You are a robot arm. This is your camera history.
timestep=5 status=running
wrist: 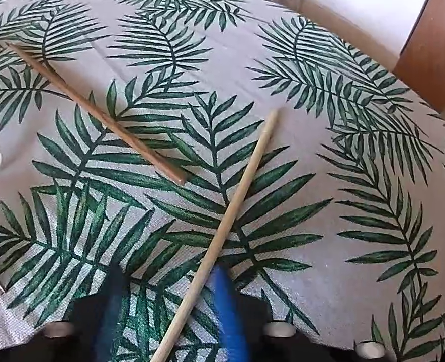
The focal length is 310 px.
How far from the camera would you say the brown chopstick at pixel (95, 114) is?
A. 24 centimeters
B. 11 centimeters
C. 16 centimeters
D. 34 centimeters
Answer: C
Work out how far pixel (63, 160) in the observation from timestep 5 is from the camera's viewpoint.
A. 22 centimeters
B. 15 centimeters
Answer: B
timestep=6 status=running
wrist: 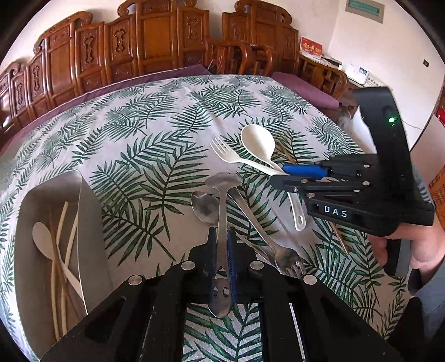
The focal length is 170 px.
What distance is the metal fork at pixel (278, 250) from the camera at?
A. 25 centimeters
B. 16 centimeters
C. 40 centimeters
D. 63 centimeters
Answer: B
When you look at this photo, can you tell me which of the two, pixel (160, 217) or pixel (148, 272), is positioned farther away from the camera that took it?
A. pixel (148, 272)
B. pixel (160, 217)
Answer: B
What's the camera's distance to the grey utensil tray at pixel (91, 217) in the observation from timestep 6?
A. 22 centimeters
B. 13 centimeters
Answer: B
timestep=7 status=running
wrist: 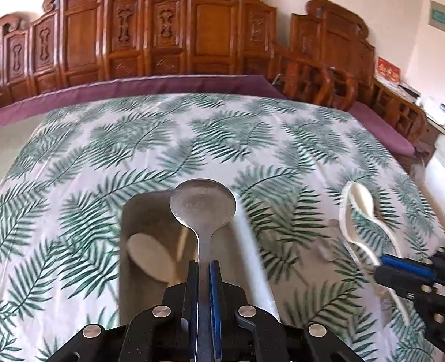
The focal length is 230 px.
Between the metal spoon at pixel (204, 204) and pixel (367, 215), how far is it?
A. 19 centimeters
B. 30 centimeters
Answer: B
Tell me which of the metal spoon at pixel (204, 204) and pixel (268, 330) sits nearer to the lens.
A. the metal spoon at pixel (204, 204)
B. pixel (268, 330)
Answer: B
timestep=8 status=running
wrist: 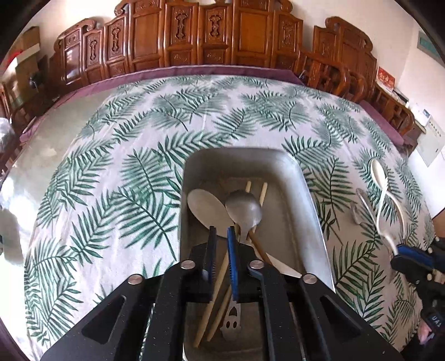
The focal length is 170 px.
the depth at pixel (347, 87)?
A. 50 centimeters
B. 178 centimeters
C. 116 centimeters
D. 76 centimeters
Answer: A
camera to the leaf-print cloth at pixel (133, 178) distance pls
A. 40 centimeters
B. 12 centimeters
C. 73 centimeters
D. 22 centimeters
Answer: D
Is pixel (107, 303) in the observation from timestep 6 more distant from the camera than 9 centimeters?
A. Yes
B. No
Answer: B
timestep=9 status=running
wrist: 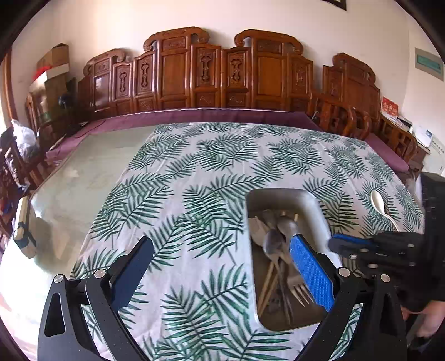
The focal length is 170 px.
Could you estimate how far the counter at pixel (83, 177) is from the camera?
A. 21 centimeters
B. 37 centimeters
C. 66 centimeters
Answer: B
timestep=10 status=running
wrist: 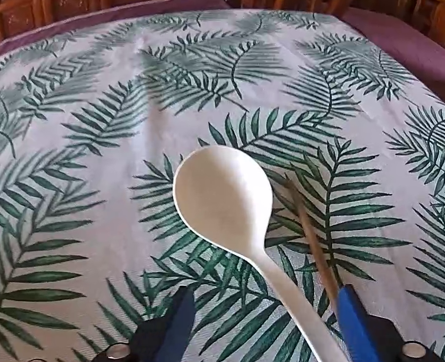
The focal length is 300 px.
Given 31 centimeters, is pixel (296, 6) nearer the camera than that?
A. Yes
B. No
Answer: B
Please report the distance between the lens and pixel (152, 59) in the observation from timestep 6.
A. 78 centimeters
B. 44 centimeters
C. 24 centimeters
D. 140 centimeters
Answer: A
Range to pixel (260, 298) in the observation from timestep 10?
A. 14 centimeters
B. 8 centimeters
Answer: A
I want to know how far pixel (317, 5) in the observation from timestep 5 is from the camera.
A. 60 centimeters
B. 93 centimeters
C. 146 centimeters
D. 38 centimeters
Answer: C
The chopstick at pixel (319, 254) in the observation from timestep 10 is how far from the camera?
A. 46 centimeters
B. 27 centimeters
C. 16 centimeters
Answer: C
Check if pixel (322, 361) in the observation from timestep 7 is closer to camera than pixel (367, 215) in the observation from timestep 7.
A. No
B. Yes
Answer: B
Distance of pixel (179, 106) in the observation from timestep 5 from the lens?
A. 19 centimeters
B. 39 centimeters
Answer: A
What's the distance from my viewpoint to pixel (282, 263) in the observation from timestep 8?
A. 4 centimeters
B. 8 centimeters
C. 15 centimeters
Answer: C
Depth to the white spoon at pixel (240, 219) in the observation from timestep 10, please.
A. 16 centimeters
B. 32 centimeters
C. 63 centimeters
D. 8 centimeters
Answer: A
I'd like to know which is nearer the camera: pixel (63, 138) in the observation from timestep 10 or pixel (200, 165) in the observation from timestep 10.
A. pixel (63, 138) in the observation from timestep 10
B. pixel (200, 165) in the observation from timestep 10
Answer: B
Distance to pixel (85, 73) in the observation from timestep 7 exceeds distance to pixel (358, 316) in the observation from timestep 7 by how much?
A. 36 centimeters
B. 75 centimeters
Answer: B
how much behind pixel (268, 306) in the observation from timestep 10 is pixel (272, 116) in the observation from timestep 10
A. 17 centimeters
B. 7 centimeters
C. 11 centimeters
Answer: C
